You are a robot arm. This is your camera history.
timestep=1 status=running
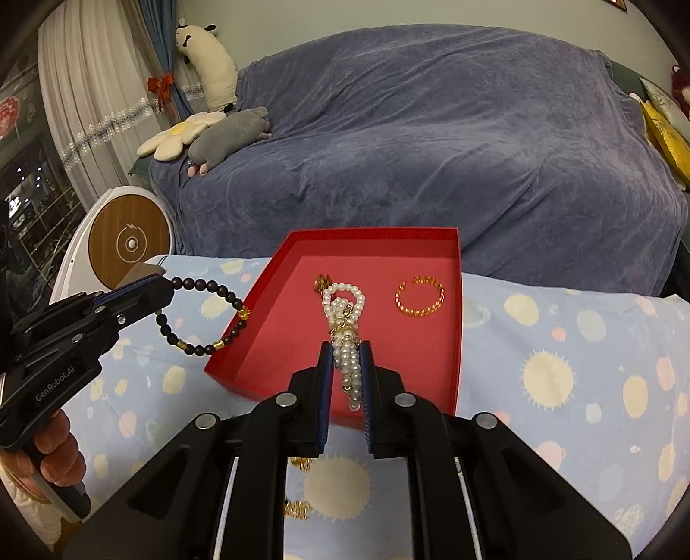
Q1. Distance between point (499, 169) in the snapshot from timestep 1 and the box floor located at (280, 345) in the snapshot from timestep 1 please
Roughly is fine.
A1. Point (499, 169) in the snapshot from timestep 1 and the box floor located at (280, 345) in the snapshot from timestep 1 sit about 26 inches from each other.

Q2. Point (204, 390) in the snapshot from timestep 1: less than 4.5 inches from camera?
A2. no

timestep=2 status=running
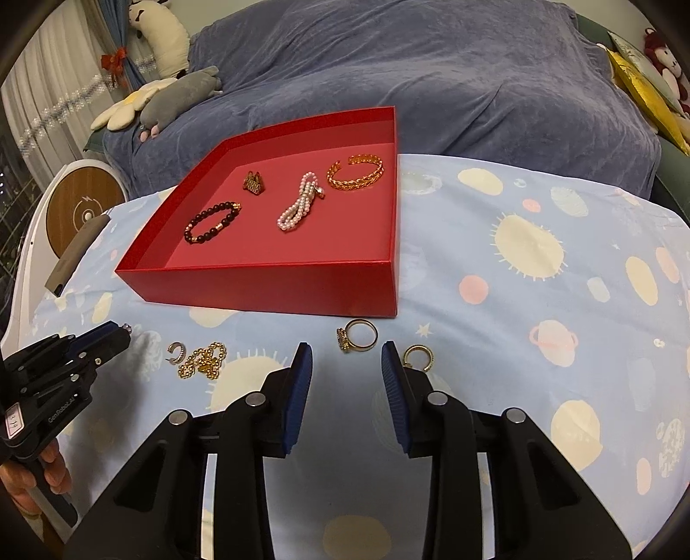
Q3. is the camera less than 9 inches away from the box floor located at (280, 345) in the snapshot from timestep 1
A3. no

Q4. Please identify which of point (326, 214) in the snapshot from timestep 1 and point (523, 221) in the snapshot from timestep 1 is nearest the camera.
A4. Looking at point (326, 214) in the snapshot from timestep 1 and point (523, 221) in the snapshot from timestep 1, the camera sits closer to point (523, 221) in the snapshot from timestep 1.

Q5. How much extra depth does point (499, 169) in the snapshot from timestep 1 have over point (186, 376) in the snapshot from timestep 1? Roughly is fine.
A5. The distance from the camera to point (499, 169) in the snapshot from timestep 1 exceeds that to point (186, 376) in the snapshot from timestep 1 by 11 inches.

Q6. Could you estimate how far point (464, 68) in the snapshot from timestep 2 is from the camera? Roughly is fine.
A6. Point (464, 68) in the snapshot from timestep 2 is at a depth of 22 inches.

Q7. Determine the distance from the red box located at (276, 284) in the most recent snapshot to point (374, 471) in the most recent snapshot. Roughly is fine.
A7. A straight line from the red box located at (276, 284) in the most recent snapshot to point (374, 471) in the most recent snapshot would be 4 inches long.

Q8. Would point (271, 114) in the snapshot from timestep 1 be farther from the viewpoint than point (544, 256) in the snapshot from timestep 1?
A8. yes

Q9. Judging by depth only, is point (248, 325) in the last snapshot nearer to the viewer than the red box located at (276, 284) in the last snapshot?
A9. no

